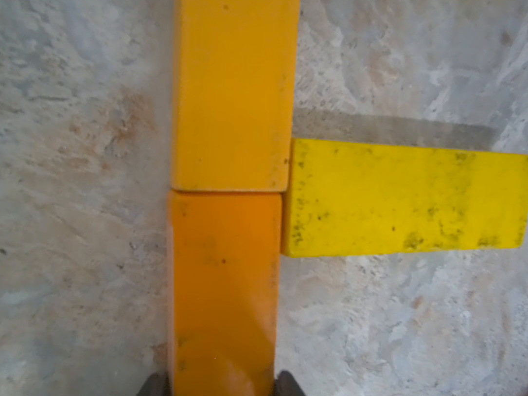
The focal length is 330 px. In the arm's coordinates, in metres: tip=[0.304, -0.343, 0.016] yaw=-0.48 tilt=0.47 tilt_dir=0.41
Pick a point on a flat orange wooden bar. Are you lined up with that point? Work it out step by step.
Flat orange wooden bar: at (225, 297)
Where the gripper would land: (220, 381)
Error right in the picture: about -0.003 m
Error up in the picture: about 0.029 m
Picture right, in the arm's axes = (cos(yaw), sin(yaw)) = (cos(-0.48), sin(-0.48)) = (0.887, -0.462)
Picture up, in the arm's axes = (-sin(yaw), cos(yaw)) = (0.462, 0.887)
Move = error right * picture right + error up * picture up = -0.003 * (0.887, -0.462) + 0.029 * (0.462, 0.887) = (0.011, 0.027) m
New position = tip + move = (0.304, -0.343) + (0.011, 0.027) = (0.315, -0.316) m
Distance to move = sqrt(0.011^2 + 0.027^2) = 0.029 m
Lined up (within 0.02 m)? 0.029 >= 0.02, so no
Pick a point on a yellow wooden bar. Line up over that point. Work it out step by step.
Yellow wooden bar: at (408, 204)
Where the gripper would land: (220, 381)
Error right in the picture: about 0.053 m
Error up in the picture: about 0.048 m
Picture right, in the arm's axes = (cos(yaw), sin(yaw)) = (cos(-0.48), sin(-0.48)) = (0.887, -0.462)
Picture up, in the arm's axes = (-sin(yaw), cos(yaw)) = (0.462, 0.887)
Move = error right * picture right + error up * picture up = 0.053 * (0.887, -0.462) + 0.048 * (0.462, 0.887) = (0.069, 0.018) m
New position = tip + move = (0.304, -0.343) + (0.069, 0.018) = (0.373, -0.325) m
Distance to move = sqrt(0.069^2 + 0.018^2) = 0.071 m
Lined up before moving (within 0.02 m)? 0.071 >= 0.02, so no
